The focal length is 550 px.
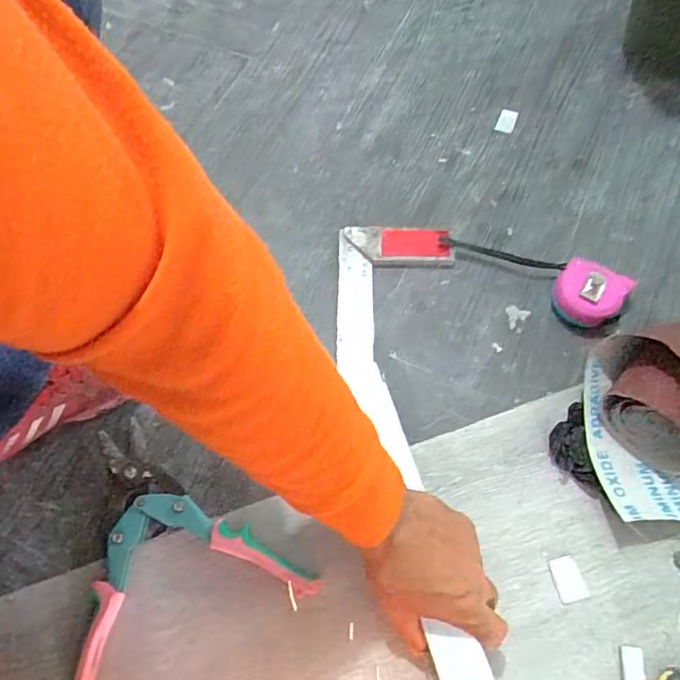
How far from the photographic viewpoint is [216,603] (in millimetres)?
465

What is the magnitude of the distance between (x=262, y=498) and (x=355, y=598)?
0.387 ft

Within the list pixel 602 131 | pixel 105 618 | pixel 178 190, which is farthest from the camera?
pixel 602 131

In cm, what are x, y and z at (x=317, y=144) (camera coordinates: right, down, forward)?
(-2.6, -23.0, 65.1)

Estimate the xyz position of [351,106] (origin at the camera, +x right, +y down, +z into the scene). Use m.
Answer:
(0.014, -0.286, 0.674)

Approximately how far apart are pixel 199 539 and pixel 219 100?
525mm

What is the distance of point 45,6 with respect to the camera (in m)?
0.166

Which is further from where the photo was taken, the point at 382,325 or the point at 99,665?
the point at 382,325

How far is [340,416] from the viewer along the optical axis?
0.291 metres

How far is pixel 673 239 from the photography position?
0.608 metres

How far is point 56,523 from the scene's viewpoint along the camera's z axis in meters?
0.491

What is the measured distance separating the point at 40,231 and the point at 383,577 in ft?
1.054

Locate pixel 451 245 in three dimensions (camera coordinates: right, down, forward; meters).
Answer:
(0.119, -0.101, 0.589)

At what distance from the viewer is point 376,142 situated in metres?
0.650

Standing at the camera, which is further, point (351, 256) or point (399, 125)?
point (399, 125)

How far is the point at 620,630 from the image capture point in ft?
1.489

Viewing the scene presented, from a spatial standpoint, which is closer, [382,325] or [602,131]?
[382,325]

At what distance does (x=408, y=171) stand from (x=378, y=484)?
0.416 meters

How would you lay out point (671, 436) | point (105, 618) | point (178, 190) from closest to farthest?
point (178, 190) < point (105, 618) < point (671, 436)

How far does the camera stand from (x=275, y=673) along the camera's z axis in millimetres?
446

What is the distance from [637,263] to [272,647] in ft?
1.710

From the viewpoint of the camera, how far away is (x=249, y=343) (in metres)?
0.226

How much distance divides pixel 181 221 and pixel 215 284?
0.027 meters
